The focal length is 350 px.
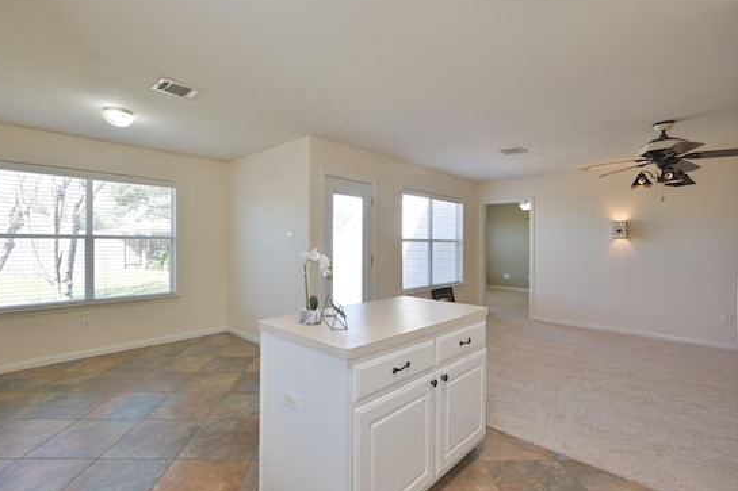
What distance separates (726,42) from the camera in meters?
2.19

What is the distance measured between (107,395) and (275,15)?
3.28m

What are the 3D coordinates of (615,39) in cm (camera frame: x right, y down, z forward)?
(143, -120, 212)

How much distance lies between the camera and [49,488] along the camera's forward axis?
1.79 metres

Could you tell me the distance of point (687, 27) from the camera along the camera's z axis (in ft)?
6.64

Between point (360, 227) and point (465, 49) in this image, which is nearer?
point (465, 49)

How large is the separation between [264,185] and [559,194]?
15.8 ft

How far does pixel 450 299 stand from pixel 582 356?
2.11m

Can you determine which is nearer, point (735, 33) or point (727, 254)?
point (735, 33)

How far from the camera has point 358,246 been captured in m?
4.44

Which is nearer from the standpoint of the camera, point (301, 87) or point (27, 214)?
point (301, 87)

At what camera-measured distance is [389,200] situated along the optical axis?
193 inches

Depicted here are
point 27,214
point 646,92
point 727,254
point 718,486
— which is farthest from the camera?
point 727,254

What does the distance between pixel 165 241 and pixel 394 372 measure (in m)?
4.12

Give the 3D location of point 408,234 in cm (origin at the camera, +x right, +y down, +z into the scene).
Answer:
(59, -17, 546)

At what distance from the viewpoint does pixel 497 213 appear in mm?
10760

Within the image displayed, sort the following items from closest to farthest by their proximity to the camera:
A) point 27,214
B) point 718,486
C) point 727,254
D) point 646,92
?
point 718,486 < point 646,92 < point 27,214 < point 727,254

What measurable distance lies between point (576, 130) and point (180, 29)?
12.2 ft

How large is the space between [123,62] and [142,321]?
3.23 metres

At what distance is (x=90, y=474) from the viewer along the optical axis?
75.6 inches

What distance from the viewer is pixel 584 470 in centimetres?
215

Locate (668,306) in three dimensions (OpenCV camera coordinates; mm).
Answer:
(4167, 853, 5130)

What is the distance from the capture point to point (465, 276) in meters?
6.63
